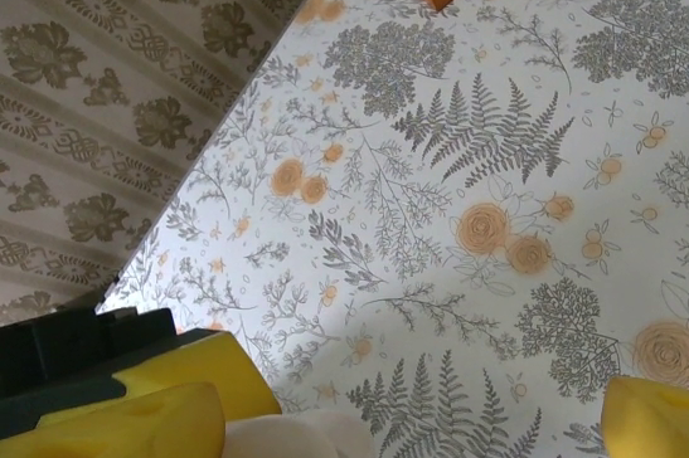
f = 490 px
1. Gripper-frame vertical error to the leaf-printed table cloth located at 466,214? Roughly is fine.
Down: 9 centimeters.
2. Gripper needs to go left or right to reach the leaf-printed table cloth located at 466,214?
Right.
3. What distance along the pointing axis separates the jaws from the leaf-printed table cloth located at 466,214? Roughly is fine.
27 centimeters.
